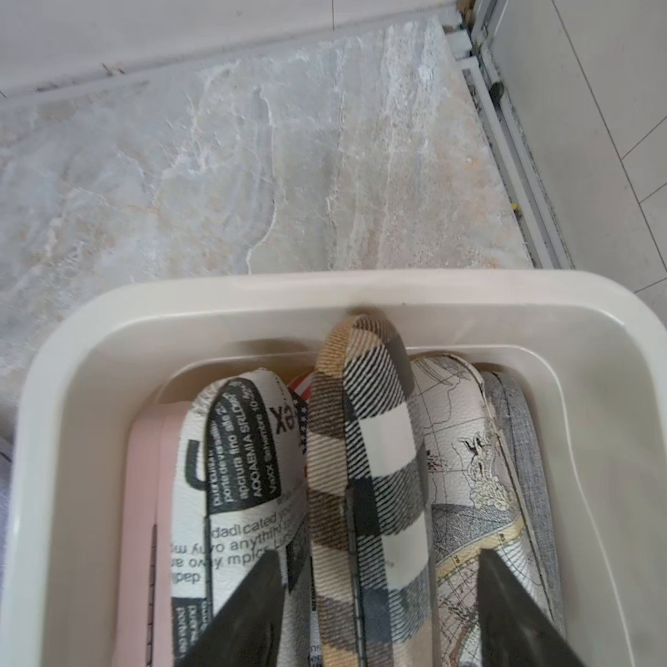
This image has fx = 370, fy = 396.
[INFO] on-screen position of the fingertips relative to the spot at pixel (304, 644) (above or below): above
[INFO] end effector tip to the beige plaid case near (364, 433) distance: 3.1 cm
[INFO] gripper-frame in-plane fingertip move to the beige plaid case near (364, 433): 0.3 cm to the left, then 2.5 cm up
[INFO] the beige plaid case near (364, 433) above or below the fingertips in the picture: above
